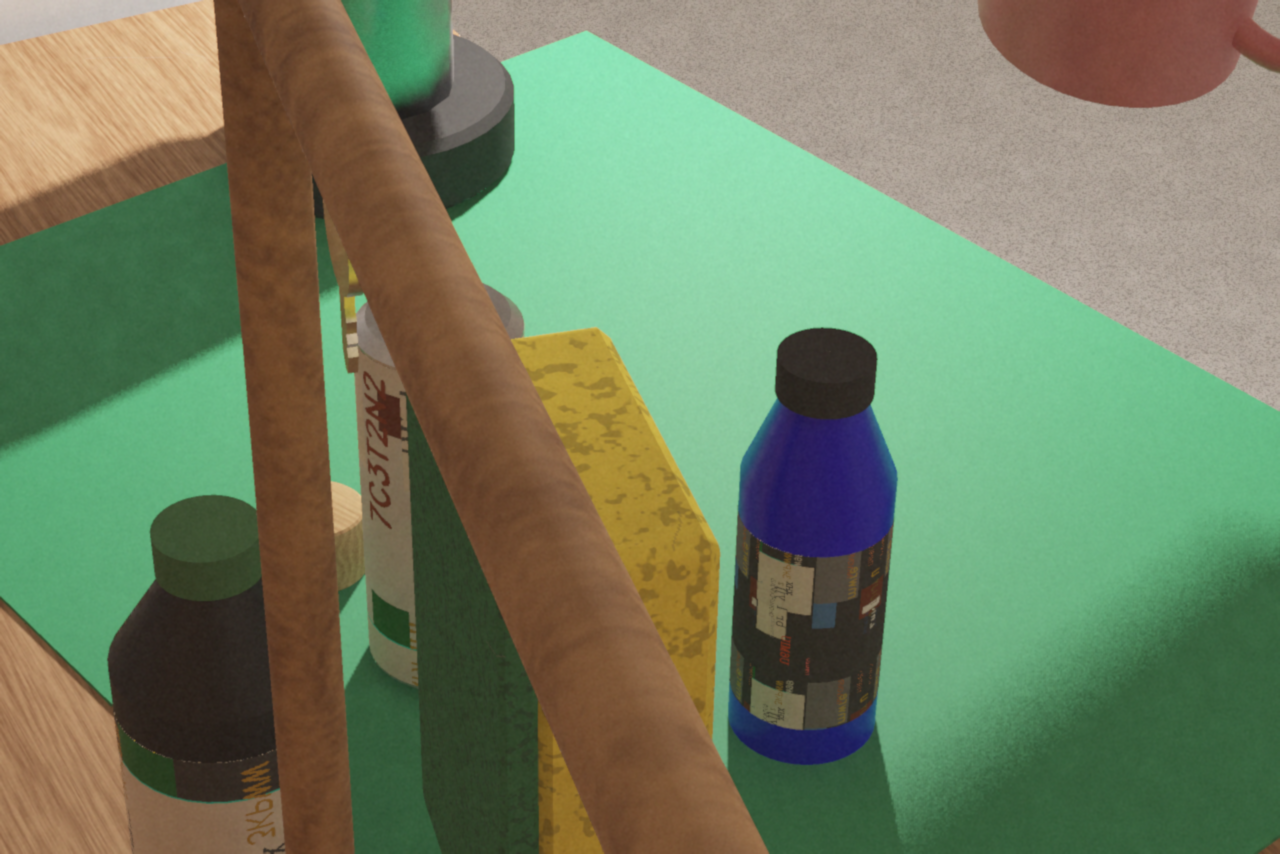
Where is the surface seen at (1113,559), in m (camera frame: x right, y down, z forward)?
(0.168, 0.047, 0.916)

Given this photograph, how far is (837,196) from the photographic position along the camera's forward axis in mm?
1123

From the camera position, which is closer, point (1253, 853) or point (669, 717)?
point (669, 717)

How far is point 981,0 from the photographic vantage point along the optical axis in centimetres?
81.5

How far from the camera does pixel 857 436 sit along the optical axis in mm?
766

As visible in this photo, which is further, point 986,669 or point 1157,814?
point 986,669

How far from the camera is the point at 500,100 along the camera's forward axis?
3.660ft

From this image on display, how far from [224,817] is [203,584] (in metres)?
0.071

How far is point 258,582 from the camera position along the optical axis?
698 mm

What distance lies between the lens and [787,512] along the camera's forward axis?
2.528ft

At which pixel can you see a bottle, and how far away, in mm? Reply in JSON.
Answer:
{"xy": [198, 690], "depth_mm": 690}

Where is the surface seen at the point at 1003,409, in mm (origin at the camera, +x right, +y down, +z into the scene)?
(140, -7, 992)

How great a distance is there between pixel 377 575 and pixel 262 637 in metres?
0.136

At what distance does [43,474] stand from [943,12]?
2019mm

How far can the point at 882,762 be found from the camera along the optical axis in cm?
82.7

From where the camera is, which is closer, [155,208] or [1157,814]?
[1157,814]

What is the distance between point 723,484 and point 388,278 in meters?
0.577

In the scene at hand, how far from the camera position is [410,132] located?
109.1 cm
